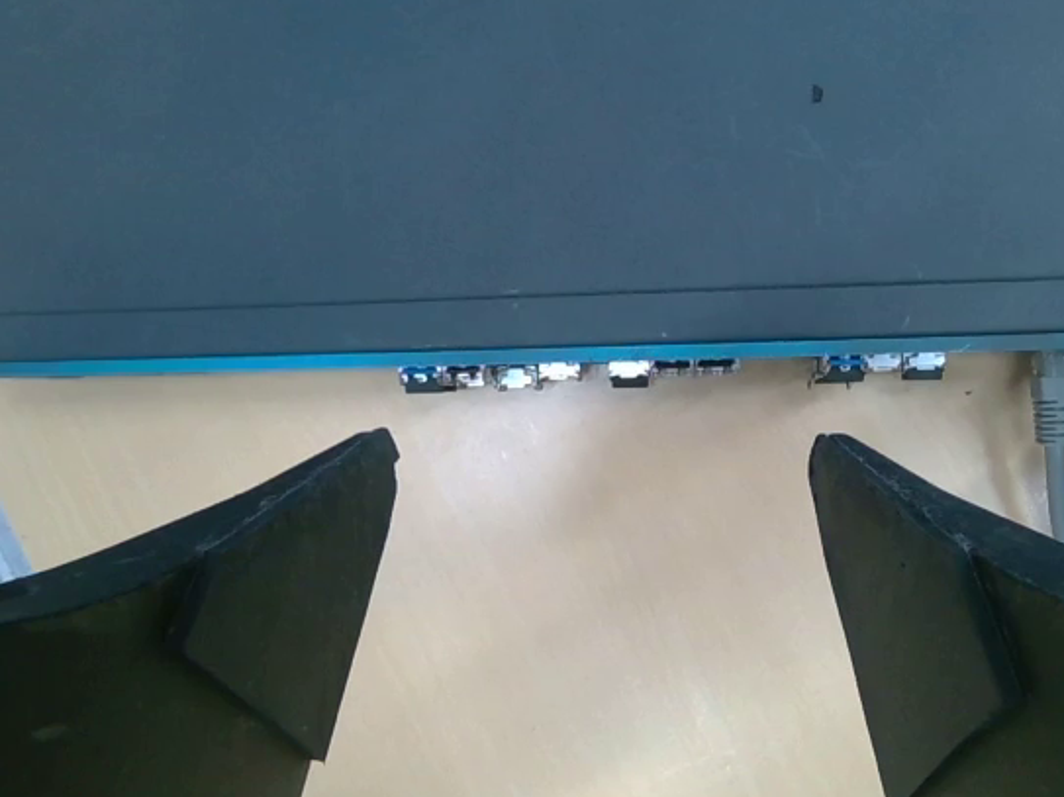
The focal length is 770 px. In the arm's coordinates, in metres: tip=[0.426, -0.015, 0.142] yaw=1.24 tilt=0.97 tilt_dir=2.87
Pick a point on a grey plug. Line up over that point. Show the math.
Grey plug: pixel (1061, 400)
Where the gripper would land: (651, 436)
Offset right in the picture ≈ 0.129 m
Offset up in the picture ≈ 0.009 m
Picture right, in the arm's axes = (cos(yaw), sin(yaw)) = (cos(1.24), sin(1.24)) = (0.325, 0.946)
Picture up, in the arm's axes = (-sin(yaw), cos(yaw)) = (-0.946, 0.325)
Move = offset right * picture right + offset up * picture up = 0.129 * (0.325, 0.946) + 0.009 * (-0.946, 0.325) = (0.033, 0.125) m
Target = tip + move = (0.426, -0.015) + (0.033, 0.125) = (0.459, 0.110) m
Distance to move = sqrt(0.033^2 + 0.125^2) = 0.129 m
Lined up before the move (within 0.02 m)? 0.129 >= 0.02, so no
